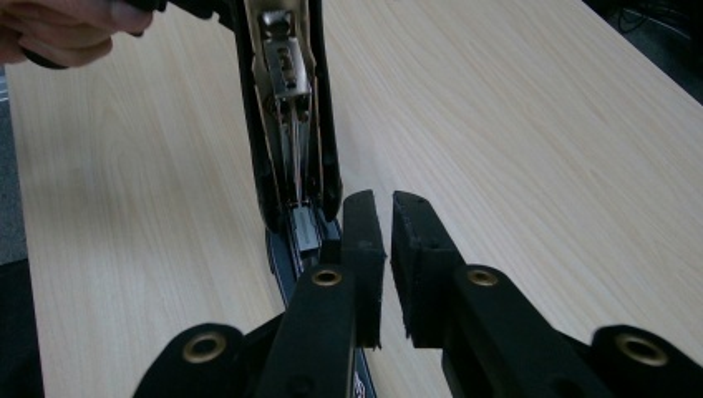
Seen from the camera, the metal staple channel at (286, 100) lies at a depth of 0.173 meters.
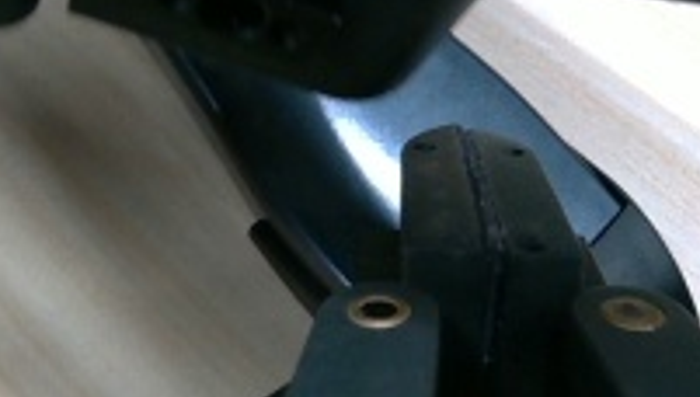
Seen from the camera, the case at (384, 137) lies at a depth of 0.121 meters.
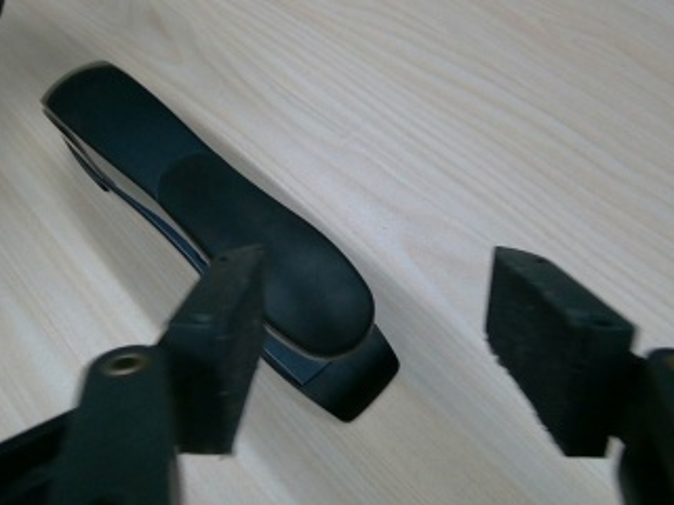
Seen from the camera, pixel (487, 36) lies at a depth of 0.306 meters.
